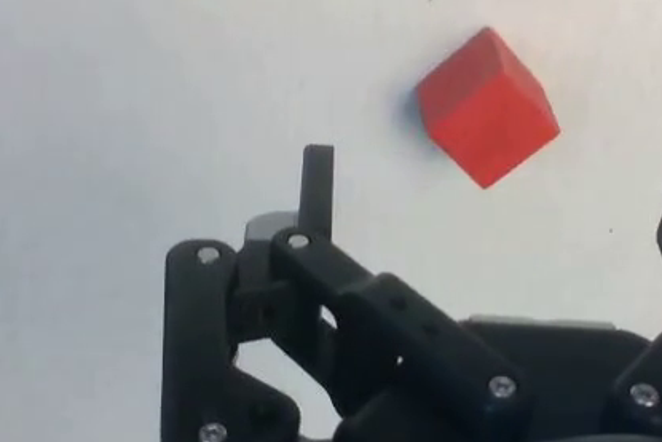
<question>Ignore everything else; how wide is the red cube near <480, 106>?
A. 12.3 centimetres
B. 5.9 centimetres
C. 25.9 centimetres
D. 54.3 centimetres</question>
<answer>B. 5.9 centimetres</answer>
